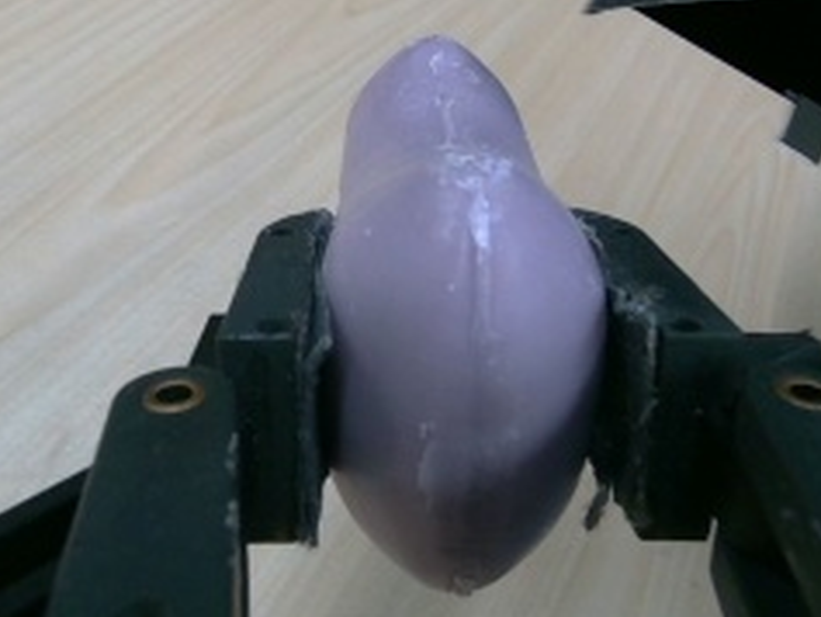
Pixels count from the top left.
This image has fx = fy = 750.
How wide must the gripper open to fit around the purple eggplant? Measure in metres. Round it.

0.03 meters.

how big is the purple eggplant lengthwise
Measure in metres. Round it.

0.07 meters.

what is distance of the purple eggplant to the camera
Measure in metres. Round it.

0.07 meters.

